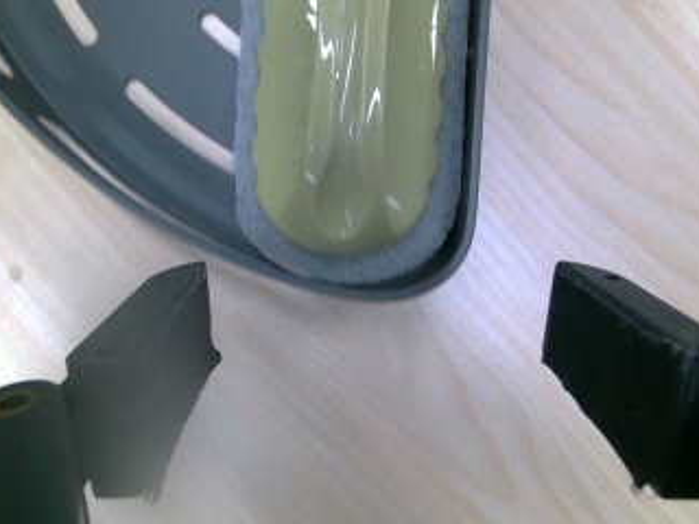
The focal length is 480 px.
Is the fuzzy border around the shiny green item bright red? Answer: No, the border is grey.
How far does the camera sit from the spot at pixel <389, 287>? Answer: 6.8 inches
Can you tell me which is farther away, the point at pixel <354, 121> or the spot at pixel <16, 215>? Answer: the spot at pixel <16, 215>
How much more remote from the camera is the spot at pixel <254, 322> than the spot at pixel <619, 328>? Answer: 4.5 inches
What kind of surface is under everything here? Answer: A pale surface with wood grain
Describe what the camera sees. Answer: A dark grey holder with slots in it sits at the top of the view, on a light wood-grain surface. Inside it is a shiny green item with a fuzzy grey border. The two dark jaws of a gripper reach in from the left and right, with nothing between their tips.
